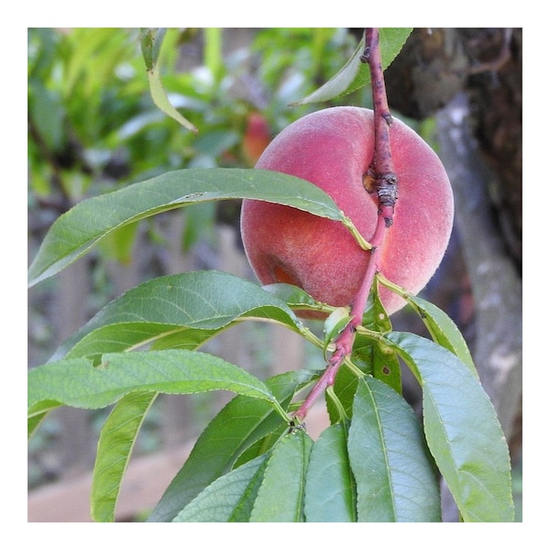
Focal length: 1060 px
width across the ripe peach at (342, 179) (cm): 7.3
